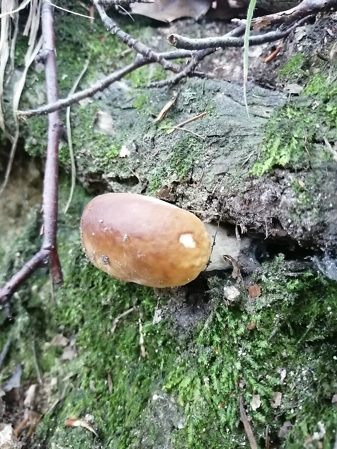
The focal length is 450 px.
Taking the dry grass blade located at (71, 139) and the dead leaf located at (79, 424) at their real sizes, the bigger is the dry grass blade.
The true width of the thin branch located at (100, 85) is 0.006 meters.
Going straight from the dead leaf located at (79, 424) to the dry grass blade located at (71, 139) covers 0.178 meters.
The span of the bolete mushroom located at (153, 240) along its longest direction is 0.079 meters.
